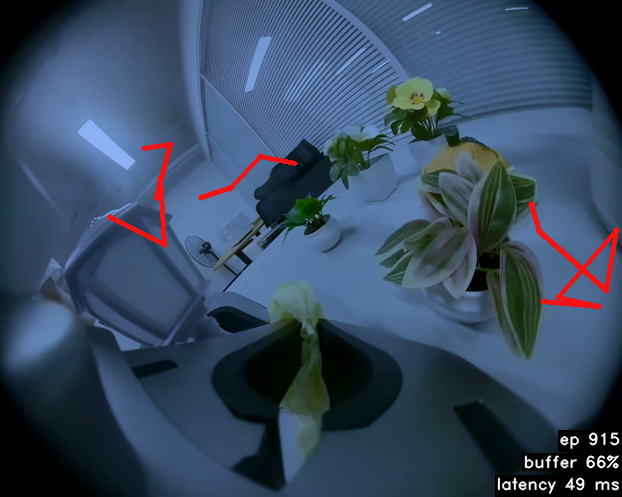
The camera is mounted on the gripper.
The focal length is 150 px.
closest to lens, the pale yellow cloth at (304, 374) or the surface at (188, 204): the pale yellow cloth at (304, 374)
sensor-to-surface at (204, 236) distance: 2732 mm
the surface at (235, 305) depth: 148 mm
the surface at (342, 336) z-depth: 76 mm
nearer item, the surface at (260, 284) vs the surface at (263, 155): the surface at (260, 284)
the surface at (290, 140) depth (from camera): 930 mm
